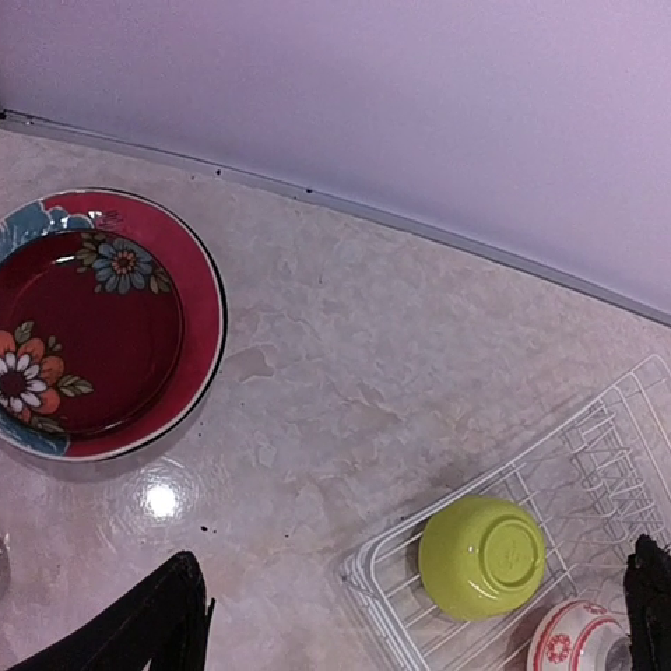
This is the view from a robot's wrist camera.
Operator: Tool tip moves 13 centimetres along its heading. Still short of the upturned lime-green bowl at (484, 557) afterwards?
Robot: Yes.
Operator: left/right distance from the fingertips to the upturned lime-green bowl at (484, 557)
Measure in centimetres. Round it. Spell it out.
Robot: Right by six centimetres.
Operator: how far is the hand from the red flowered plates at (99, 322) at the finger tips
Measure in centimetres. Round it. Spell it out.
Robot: Thirty-one centimetres.
